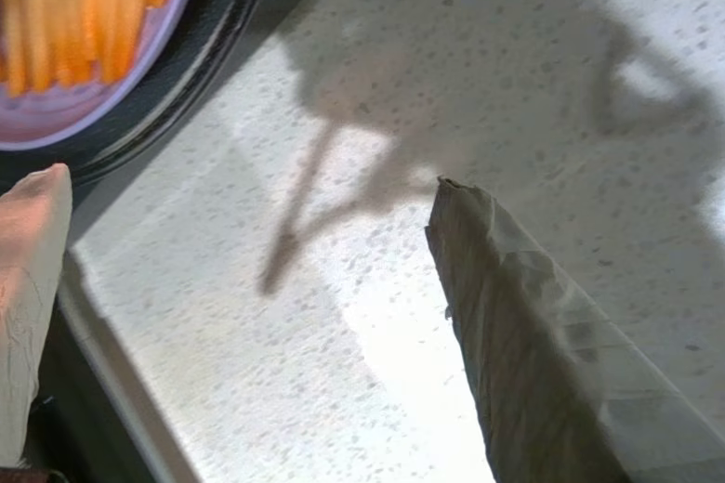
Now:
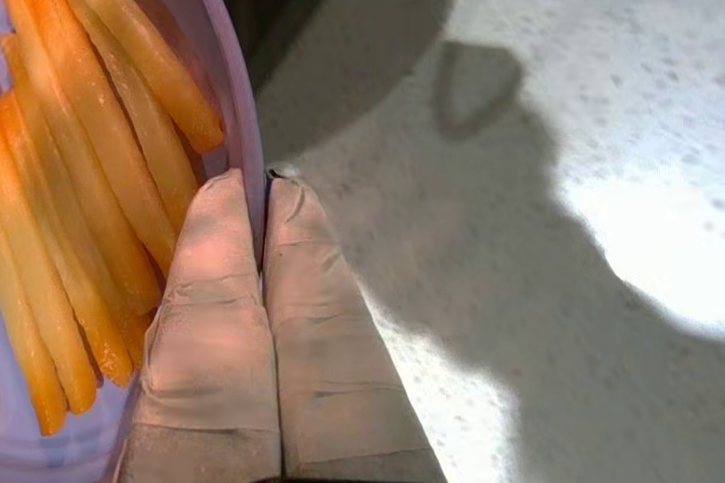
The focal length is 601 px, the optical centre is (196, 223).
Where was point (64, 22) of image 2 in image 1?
out of view
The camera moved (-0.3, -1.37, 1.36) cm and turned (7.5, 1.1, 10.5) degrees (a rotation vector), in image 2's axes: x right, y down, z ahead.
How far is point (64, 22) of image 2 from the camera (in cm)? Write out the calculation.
In image 1: out of view, so can't triangulate
Depth by eye ≈ 14.8 cm
